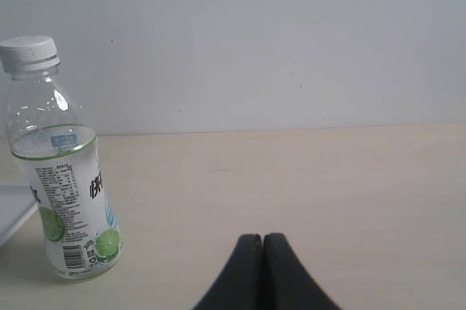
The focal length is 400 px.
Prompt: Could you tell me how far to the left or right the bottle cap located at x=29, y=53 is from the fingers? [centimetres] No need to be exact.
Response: 16 centimetres to the left or so.

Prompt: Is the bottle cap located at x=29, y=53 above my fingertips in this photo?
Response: Yes.

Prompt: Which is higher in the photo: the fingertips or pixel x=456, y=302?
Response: In the photo, the fingertips appear higher than pixel x=456, y=302.

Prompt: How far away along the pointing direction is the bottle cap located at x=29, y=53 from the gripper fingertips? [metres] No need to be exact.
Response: 0.20 metres from the fingertips.

